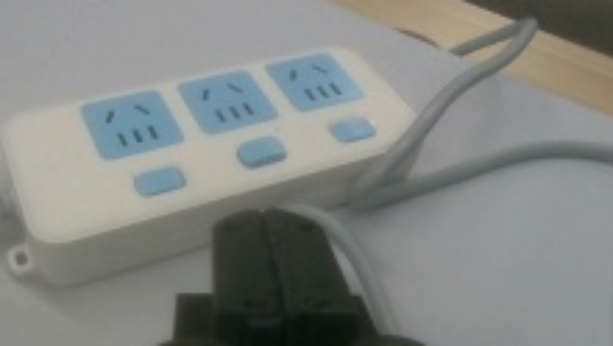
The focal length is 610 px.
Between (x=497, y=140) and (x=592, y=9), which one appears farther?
(x=592, y=9)

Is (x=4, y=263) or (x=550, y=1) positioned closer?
(x=4, y=263)

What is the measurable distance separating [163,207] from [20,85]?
0.129 meters

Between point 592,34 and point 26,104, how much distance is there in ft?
5.369

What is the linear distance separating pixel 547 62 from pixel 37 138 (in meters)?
0.315

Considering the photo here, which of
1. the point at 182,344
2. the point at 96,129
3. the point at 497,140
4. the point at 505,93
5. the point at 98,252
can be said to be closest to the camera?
the point at 182,344

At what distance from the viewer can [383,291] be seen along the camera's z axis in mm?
220

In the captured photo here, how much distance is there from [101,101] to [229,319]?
188 mm

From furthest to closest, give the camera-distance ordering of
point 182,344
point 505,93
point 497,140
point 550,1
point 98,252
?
point 550,1
point 505,93
point 497,140
point 98,252
point 182,344

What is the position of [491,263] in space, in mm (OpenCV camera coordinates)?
(74, 38, 261)

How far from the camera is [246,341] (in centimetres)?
7.6

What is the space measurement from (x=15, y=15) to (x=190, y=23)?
3.85 inches

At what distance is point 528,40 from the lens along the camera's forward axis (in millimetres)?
313

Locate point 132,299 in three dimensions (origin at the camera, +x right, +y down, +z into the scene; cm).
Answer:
(-6.5, 4.7, 21.5)

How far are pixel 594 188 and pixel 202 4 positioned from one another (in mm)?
227

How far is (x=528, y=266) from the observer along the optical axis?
26.4cm

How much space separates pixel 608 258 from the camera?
0.274 meters

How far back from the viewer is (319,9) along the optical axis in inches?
14.66

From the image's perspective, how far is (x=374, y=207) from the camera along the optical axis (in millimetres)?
269

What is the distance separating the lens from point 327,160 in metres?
0.243

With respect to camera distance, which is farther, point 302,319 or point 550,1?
point 550,1

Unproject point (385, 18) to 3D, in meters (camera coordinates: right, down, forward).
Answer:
(0.049, -0.100, 0.419)

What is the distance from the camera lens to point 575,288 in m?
0.260
